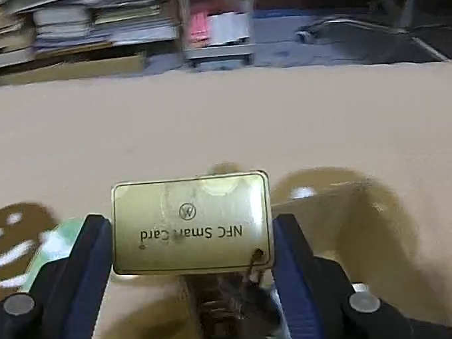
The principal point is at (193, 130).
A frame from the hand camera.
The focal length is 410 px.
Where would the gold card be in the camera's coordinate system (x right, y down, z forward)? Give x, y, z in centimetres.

(0.6, 3.1, 11.8)

